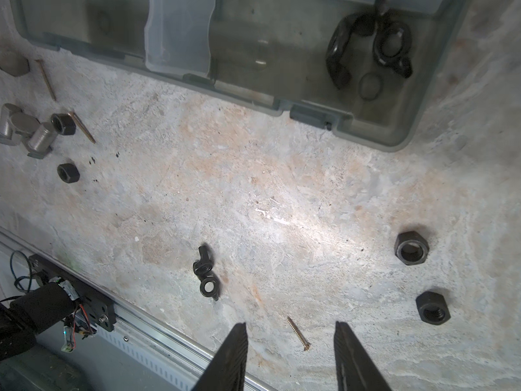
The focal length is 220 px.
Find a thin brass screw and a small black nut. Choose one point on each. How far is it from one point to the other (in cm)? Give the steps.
Thin brass screw: pixel (39, 61), depth ≈ 24.4 cm
Small black nut: pixel (434, 312), depth ≈ 17.4 cm
Difference across the image ≈ 45.6 cm
Depth difference = 24.4 - 17.4 = 7.0 cm
Distance = √(difference across the image² + depth difference²) = √(45.6² + 7.0²) = 46.1 cm
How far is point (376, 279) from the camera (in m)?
0.191
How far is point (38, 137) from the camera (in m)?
0.266
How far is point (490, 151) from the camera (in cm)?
13.5
